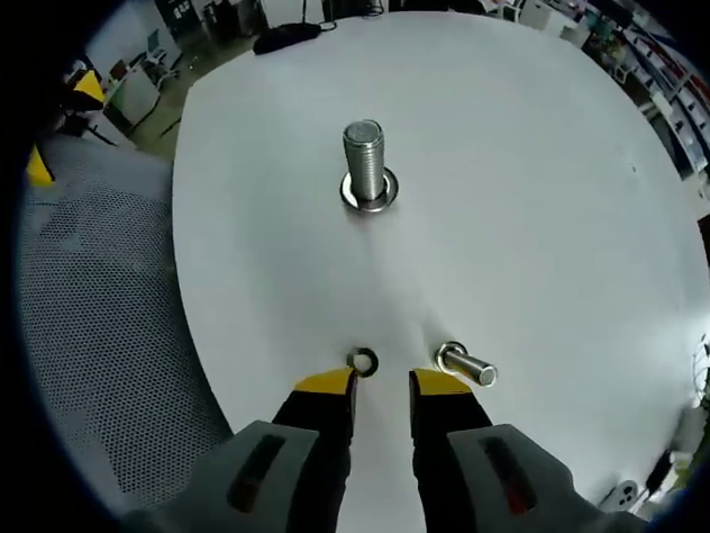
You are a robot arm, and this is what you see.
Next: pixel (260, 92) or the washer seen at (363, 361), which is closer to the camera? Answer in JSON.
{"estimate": "washer seen at (363, 361)"}
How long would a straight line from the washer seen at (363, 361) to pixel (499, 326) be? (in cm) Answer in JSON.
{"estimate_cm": 9.1}
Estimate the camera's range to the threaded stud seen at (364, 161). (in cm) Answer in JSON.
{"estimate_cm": 10.8}
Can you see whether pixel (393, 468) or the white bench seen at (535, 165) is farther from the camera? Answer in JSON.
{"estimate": "white bench seen at (535, 165)"}
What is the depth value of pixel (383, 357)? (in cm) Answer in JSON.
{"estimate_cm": 13.6}
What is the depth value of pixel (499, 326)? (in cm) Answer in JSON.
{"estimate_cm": 13.2}
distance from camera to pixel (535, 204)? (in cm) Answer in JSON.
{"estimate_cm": 14.8}
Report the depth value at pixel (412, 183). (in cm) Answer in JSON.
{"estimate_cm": 16.0}
